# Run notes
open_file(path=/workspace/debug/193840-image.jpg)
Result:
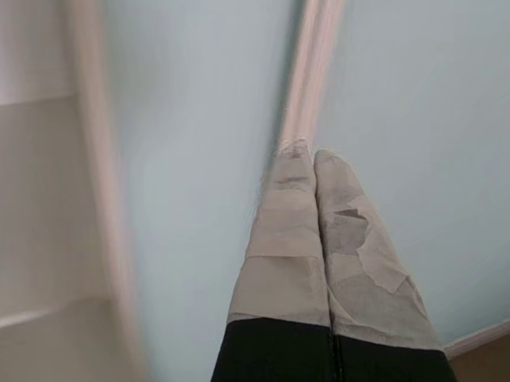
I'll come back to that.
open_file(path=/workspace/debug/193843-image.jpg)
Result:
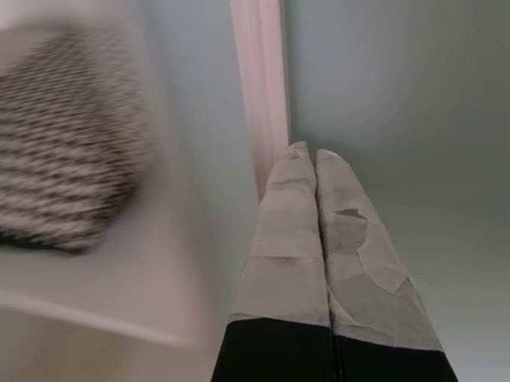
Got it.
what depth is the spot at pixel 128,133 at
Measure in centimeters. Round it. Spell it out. fifty-six centimetres
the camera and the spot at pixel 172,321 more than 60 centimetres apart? no
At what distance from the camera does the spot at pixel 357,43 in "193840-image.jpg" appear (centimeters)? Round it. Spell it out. forty-three centimetres
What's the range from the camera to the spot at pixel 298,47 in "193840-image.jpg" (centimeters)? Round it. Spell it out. forty-one centimetres
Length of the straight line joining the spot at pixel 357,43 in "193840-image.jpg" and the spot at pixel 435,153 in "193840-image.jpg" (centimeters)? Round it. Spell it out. twenty-three centimetres
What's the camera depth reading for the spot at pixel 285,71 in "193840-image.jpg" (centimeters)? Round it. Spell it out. forty-two centimetres
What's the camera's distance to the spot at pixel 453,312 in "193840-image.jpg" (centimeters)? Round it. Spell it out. one hundred four centimetres
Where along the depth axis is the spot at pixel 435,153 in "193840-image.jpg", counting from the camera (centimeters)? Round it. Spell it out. fifty-nine centimetres
